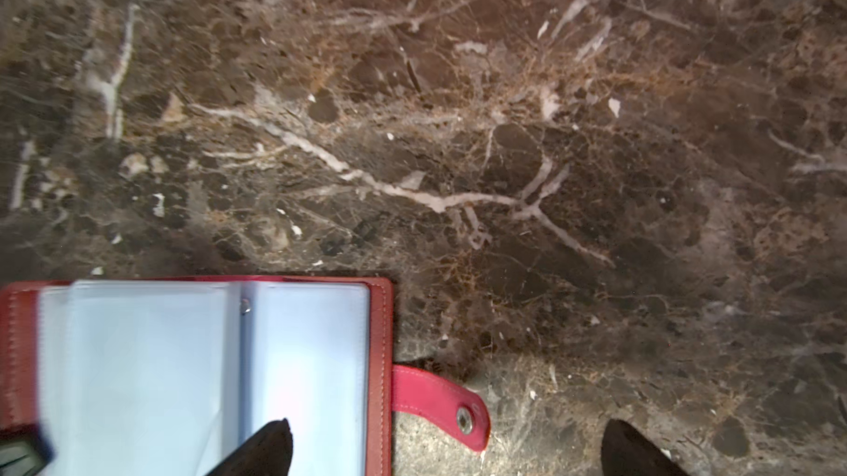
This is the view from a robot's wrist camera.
(1) Looking at the image, how far left or right of the fingertips is the red card holder at (405, 389)? No need to be exact.
Solution: left by 2 cm
